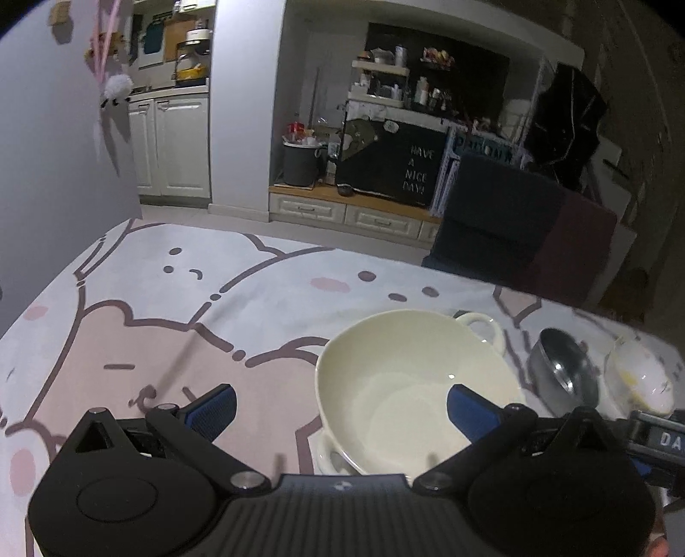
Of the tablecloth at <171, 334> and the spot at pixel <279, 274>, the one farther from the camera is the spot at pixel <279, 274>.
The depth of the dark chair at <514, 223> is 0.943 m.
The distance separating the tablecloth at <171, 334> and the dark chair at <514, 223> is roughly 1.050 m.
The Euclidean distance from the spot at pixel <452, 354> to the cream bowl at <411, 377> measures 0.047 m.
Seen from the camera, the cream bowl at <411, 377> lies at a depth of 0.310 m.
Along the camera's viewing axis, the spot at pixel <452, 354> is 0.302 m out.
